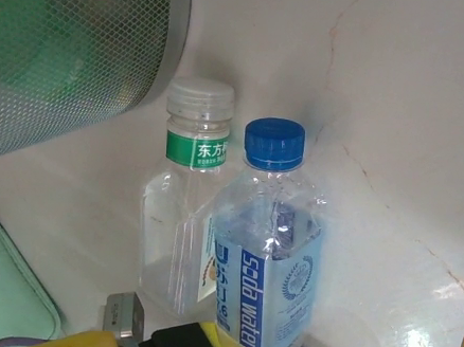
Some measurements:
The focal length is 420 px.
Input: Cutting away the image from the top down, is the blue cap seen at (274, 140) gone before the bottle seen at (177, 275)?
Output: Yes
Input: If the picture were mirrored vertically, on which side of the blue cap seen at (274, 140) would the bottle seen at (177, 275) show up, left or right?
Output: Left
Input: A gripper sweeps horizontally across the image from the left edge to the right edge. Which does it pass first, the bottle seen at (177, 275) or the blue cap seen at (274, 140)?
Output: The bottle
